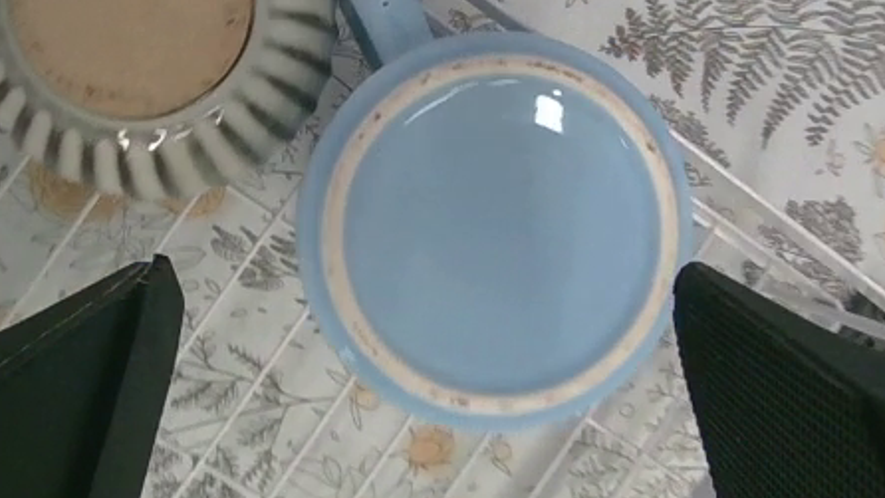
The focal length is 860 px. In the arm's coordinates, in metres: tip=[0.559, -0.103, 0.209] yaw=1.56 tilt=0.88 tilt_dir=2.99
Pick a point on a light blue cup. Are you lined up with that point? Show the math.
Light blue cup: pixel (491, 209)
Going straight down, the gripper lands at: (384, 240)
Offset right in the picture ≈ 0.027 m
Offset up in the picture ≈ 0.007 m
Picture right, in the arm's axes = (cos(yaw), sin(yaw)) = (cos(1.56), sin(1.56)) = (0.011, 1.000)
Picture up, in the arm's axes = (-sin(yaw), cos(yaw)) = (-1.000, 0.011)
Move = offset right × picture right + offset up × picture up = 0.027 × (0.011, 1.000) + 0.007 × (-1.000, 0.011) = (-0.007, 0.027) m
New position = tip + move = (0.559, -0.103) + (-0.007, 0.027) = (0.552, -0.076) m
Length of the move = √((-0.007)² + 0.027²) = 0.028 m
Lined up (within 0.02 m)? 0.028 ≥ 0.02, so no
